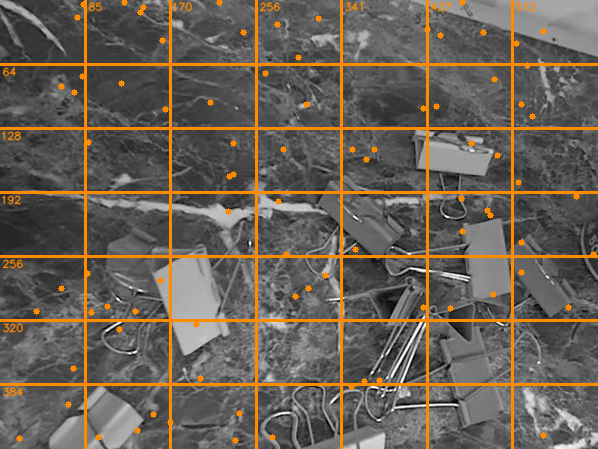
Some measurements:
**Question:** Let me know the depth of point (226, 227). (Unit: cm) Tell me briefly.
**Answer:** 37.2 cm.

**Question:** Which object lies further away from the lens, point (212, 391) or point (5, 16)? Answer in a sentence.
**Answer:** Point (5, 16) is the more distant one.

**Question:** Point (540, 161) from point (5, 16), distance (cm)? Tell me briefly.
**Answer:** approx 35.0 cm

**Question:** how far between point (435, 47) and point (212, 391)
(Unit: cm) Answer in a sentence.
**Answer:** They're about 28.7 cm apart.

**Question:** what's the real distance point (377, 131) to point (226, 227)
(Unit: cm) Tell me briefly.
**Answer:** Just about 12.2 cm.

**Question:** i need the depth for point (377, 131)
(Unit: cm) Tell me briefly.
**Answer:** About 41.7 cm from the camera.

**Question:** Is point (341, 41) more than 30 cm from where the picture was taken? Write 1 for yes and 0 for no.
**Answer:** 1

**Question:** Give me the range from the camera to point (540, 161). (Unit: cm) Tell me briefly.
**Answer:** Roughly 42.6 cm.

